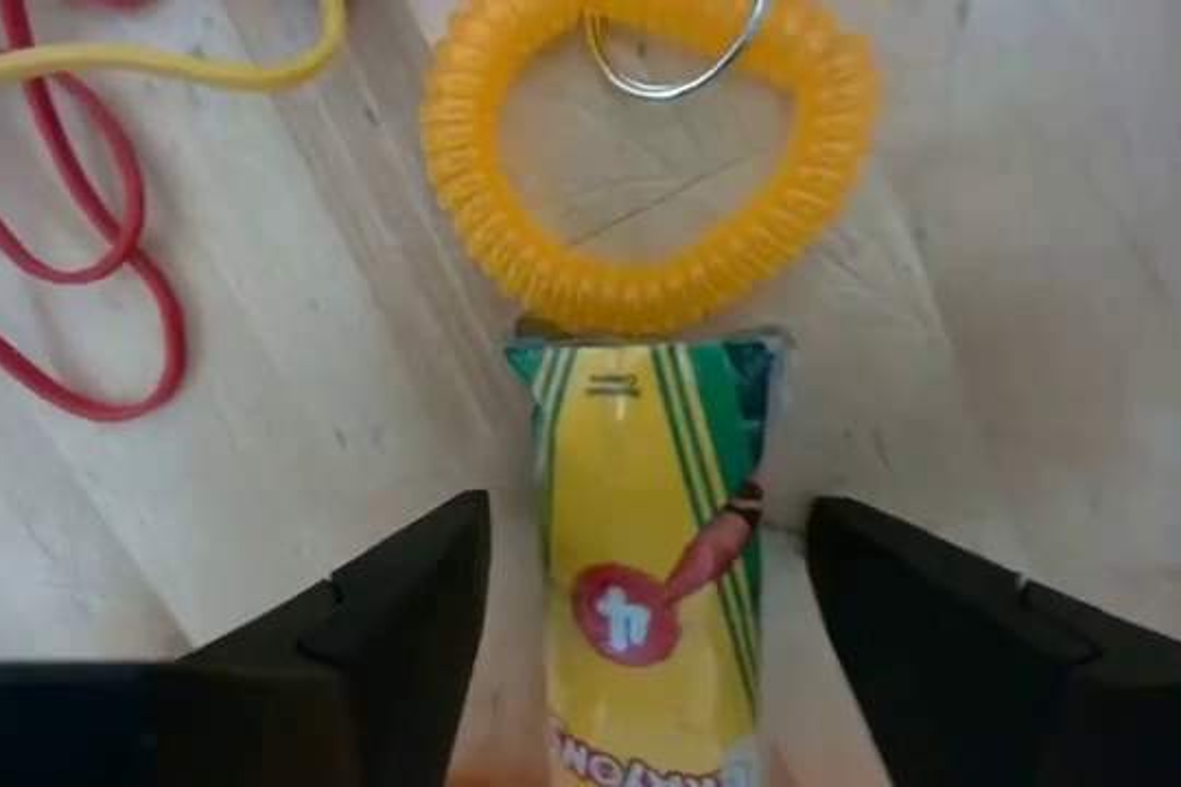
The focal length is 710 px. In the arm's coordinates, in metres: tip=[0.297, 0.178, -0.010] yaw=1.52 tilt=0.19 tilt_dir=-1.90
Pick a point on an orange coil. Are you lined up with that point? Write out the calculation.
Orange coil: at (604, 296)
Spot straight below the gripper: (649, 518)
Error right in the image ≈ -0.005 m
Error up in the image ≈ 0.037 m
Image right, in the arm's axes = (cos(yaw), sin(yaw)) = (cos(1.52), sin(1.52)) = (0.051, 0.999)
Image up, in the arm's axes = (-sin(yaw), cos(yaw)) = (-0.999, 0.051)
Move = error right × image right + error up × image up = -0.005 × (0.051, 0.999) + 0.037 × (-0.999, 0.051) = (-0.037, -0.003) m
Target = tip + move = (0.297, 0.178) + (-0.037, -0.003) = (0.260, 0.175) m
Distance to move = √((-0.037)² + (-0.003)²) = 0.037 m
Lined up (within 0.02 m)? 0.037 ≥ 0.02, so no
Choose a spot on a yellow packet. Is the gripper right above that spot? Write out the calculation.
Yellow packet: at (648, 407)
Spot straight below the gripper: (649, 518)
Error right in the image ≈ 0.001 m
Error up in the image ≈ 0.026 m
Image right, in the arm's axes = (cos(yaw), sin(yaw)) = (cos(1.52), sin(1.52)) = (0.051, 0.999)
Image up, in the arm's axes = (-sin(yaw), cos(yaw)) = (-0.999, 0.051)
Move = error right × image right + error up × image up = 0.001 × (0.051, 0.999) + 0.026 × (-0.999, 0.051) = (-0.026, 0.002) m
Target = tip + move = (0.297, 0.178) + (-0.026, 0.002) = (0.271, 0.180) m
Distance to move = √((-0.026)² + 0.002²) = 0.026 m
Lined up (within 0.02 m)? 0.026 ≥ 0.02, so no
